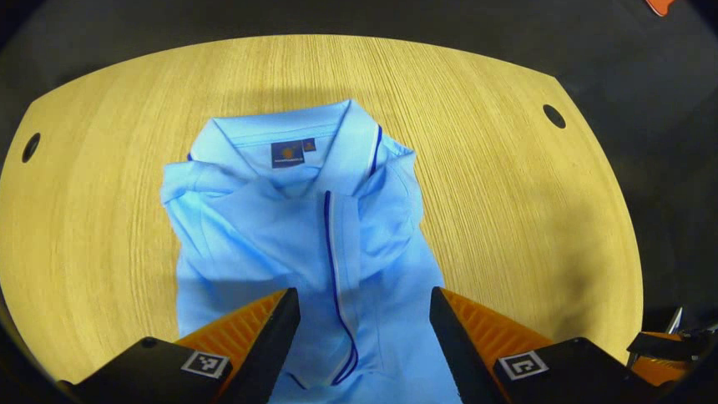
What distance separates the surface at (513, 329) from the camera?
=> about 9.4 centimetres
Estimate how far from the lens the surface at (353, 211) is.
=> about 19.8 centimetres
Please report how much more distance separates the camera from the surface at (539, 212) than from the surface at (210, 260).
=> about 9.7 centimetres
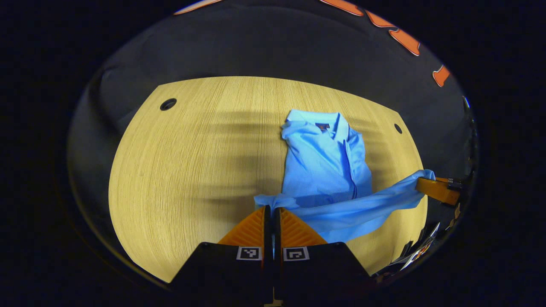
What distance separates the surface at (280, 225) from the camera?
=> about 10.7 centimetres
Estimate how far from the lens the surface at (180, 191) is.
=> about 20.3 centimetres
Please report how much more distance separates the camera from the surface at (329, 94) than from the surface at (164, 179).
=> about 21.3 centimetres
